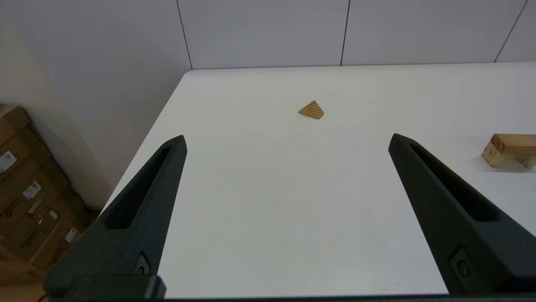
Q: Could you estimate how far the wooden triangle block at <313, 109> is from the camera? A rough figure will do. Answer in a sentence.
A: The distance between the lens and the wooden triangle block at <313, 109> is 0.55 m.
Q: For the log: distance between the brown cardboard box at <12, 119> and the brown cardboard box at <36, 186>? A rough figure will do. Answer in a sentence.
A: A string stretched from the brown cardboard box at <12, 119> to the brown cardboard box at <36, 186> would measure 0.25 m.
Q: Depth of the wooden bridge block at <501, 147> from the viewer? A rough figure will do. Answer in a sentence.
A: The z-distance from the camera to the wooden bridge block at <501, 147> is 0.39 m.
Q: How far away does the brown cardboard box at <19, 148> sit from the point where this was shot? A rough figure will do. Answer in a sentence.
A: From the lens, the brown cardboard box at <19, 148> is about 0.88 m away.
